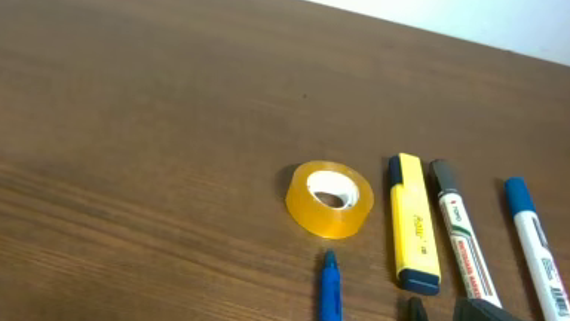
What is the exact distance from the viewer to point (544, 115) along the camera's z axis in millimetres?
516

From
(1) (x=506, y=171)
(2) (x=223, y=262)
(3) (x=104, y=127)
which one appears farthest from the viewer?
(1) (x=506, y=171)

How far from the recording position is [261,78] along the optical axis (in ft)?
1.46

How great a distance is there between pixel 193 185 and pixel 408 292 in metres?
0.15

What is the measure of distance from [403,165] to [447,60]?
24.0 centimetres

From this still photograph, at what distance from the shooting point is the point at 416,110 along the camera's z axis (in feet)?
1.53

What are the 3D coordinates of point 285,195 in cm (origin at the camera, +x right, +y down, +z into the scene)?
(-0.1, 2.4, 33.9)

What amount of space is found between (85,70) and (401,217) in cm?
27.5

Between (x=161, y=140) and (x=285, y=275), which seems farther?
(x=161, y=140)

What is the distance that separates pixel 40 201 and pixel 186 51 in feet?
0.71

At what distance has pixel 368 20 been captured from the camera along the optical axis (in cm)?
59.4

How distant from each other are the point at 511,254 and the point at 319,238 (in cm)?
13.7

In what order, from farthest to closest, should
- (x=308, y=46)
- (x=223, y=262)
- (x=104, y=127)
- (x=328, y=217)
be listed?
(x=308, y=46) > (x=104, y=127) > (x=328, y=217) > (x=223, y=262)

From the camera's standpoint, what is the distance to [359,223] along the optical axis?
0.32 meters

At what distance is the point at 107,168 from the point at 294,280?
14.3 cm

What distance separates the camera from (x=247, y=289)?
0.903 ft

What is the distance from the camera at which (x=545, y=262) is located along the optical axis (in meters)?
0.33

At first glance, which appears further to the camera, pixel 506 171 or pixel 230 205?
pixel 506 171

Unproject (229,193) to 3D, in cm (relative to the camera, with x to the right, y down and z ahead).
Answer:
(-3.8, 2.2, 32.5)

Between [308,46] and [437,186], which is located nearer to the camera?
[437,186]

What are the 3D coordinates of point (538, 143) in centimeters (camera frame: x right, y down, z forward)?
(23.0, -1.6, 47.4)

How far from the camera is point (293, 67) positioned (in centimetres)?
47.1

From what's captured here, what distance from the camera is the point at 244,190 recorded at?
1.087 ft
